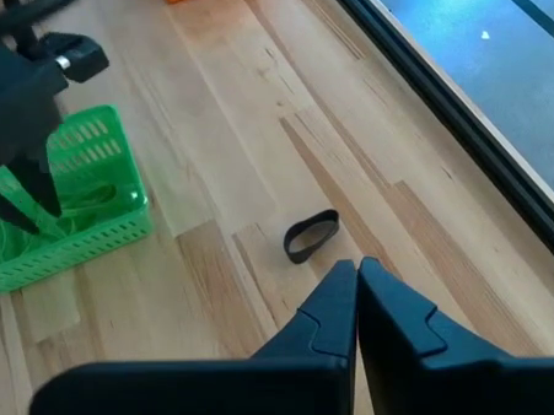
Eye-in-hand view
The camera's distance to the spot at 210,149 comes out to 38.9 cm.
The spot at 168,30 has a depth from the camera of 46.4 cm.
Looking through the camera, the spot at 92,42 is about 27.1 cm away.
In camera coordinates, the spot at 396,341 has a depth of 6.5 cm.
Seen from the camera, the spot at 26,260 lies at a depth of 30.3 cm.
The camera's distance to the spot at 183,55 comes out to 44.4 cm.
In this image, the depth of the spot at 62,243 is roughly 30.3 cm.
From the spot at 92,42 to the spot at 168,30 it is 21.4 cm.
